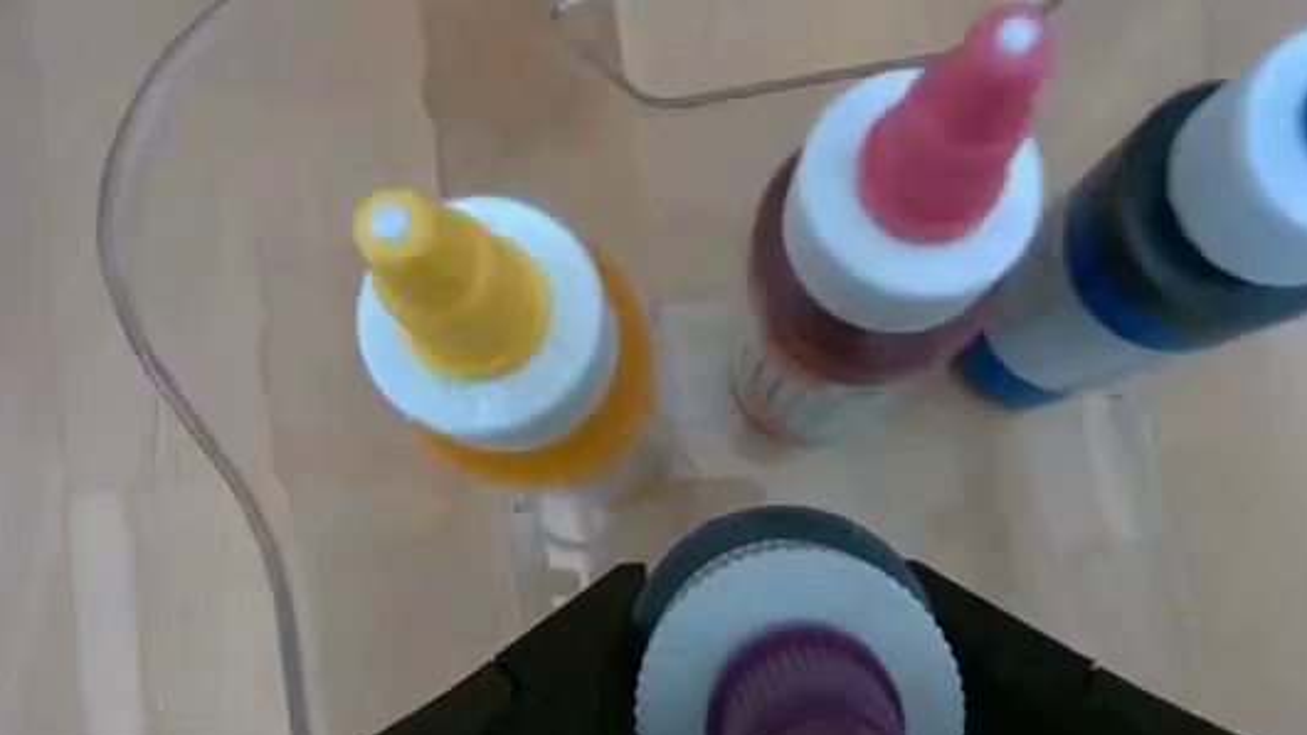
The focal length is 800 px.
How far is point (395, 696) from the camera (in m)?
0.18
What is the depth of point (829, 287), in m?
0.10
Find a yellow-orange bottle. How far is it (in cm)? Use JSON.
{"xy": [504, 329], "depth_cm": 8.1}
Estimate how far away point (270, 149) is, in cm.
19.3
